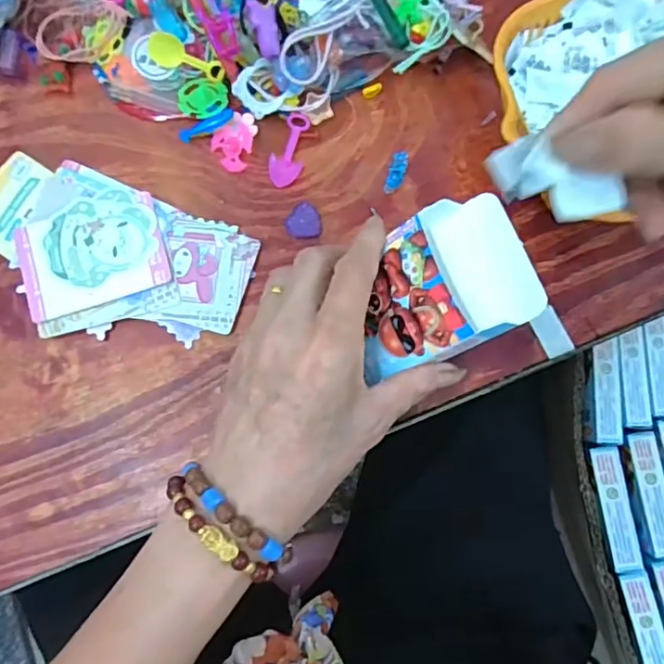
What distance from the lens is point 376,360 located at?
0.287 metres

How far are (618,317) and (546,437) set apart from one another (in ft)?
0.559

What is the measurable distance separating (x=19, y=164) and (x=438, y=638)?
1.565ft

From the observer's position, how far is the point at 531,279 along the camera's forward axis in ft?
0.850

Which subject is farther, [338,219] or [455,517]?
[455,517]

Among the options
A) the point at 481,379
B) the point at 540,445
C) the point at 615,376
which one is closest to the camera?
the point at 481,379

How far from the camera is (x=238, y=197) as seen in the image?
1.185 ft

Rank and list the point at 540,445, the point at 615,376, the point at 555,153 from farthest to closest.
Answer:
the point at 540,445 > the point at 615,376 > the point at 555,153

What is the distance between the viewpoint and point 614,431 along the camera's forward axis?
1.416 feet

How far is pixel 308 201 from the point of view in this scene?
0.359 metres

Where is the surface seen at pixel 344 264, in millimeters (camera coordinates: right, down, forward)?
(6, -32, 264)

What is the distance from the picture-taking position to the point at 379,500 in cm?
49.4

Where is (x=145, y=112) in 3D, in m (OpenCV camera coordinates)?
(-0.124, -0.145, 0.371)

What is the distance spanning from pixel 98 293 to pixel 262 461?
0.171 metres

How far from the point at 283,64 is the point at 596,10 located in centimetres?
18.5

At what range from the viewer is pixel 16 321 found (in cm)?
35.3

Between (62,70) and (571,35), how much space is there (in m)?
0.324

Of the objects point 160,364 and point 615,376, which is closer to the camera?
point 160,364

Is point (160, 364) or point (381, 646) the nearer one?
point (160, 364)

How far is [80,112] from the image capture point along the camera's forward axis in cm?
37.5

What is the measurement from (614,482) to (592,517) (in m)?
0.032

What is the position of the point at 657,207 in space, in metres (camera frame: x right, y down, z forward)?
(0.126, -0.048, 0.216)

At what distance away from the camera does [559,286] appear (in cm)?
34.9
